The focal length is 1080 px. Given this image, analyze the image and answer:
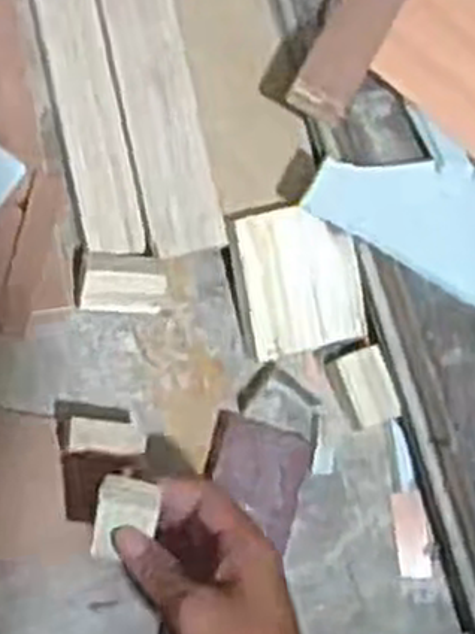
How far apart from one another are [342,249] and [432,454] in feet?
0.405

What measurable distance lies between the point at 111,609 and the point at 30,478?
8.4 centimetres

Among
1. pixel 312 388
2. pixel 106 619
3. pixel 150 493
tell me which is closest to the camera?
pixel 150 493

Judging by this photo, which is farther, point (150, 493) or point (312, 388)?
point (312, 388)

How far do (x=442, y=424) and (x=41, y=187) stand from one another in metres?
0.254

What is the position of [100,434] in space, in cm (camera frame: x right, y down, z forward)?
(-7.1, 6.1, 55.8)

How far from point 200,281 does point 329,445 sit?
0.119 meters

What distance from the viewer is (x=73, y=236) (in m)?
0.601

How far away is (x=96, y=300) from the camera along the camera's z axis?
596mm

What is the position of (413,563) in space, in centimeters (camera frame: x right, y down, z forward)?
(10.1, 14.2, 62.6)

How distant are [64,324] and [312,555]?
19.2 centimetres

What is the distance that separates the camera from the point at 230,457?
1.970 ft

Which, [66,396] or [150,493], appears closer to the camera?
[150,493]

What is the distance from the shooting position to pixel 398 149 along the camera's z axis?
0.613m

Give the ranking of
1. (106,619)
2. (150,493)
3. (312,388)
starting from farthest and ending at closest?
(312,388), (106,619), (150,493)

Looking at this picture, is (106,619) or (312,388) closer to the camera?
(106,619)

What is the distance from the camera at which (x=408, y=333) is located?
609mm

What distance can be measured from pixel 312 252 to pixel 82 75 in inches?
6.35

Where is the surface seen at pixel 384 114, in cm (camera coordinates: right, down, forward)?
(7.8, -10.9, 62.1)

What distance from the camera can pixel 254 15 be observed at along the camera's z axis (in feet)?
2.112

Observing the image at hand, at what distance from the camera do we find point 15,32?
0.612m

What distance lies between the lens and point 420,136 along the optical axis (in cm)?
61.3

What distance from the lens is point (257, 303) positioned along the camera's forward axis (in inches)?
23.88
